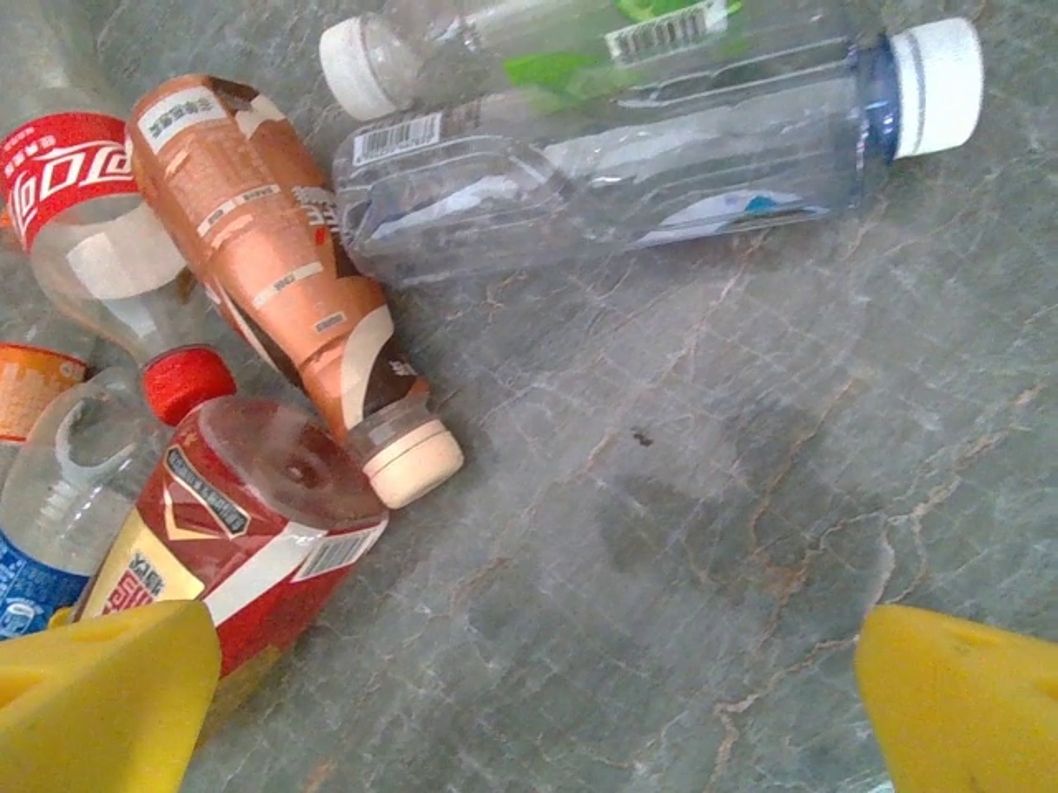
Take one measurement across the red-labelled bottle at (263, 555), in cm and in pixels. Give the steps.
Real size ≈ 6.9 cm
Opposite edges: (142, 489), (331, 592)
Apparent size = √((331 - 142)² + (592 - 489)²) = 215 px
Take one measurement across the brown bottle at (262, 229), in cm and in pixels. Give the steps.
Real size ≈ 16.5 cm
Opposite edges: (167, 84), (432, 488)
Apparent size = √((432 - 167)² + (488 - 84)²) = 483 px
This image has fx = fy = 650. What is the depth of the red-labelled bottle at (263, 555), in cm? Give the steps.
Depth = focal length · real size / apparent size = 650 · 6.9 / 215 = 20.9 cm
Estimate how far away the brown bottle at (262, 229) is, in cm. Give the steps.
Depth = focal length · real size / apparent size = 650 · 16.5 / 483 = 22.2 cm
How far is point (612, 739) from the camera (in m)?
0.21
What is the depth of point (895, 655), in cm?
8.5
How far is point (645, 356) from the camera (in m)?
0.22
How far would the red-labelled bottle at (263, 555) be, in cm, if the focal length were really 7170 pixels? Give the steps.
Depth = focal length · real size / apparent size = 7170 · 6.9 / 215 = 230.1 cm
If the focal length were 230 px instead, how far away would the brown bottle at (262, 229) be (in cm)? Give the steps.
Depth = focal length · real size / apparent size = 230 · 16.5 / 483 = 7.9 cm
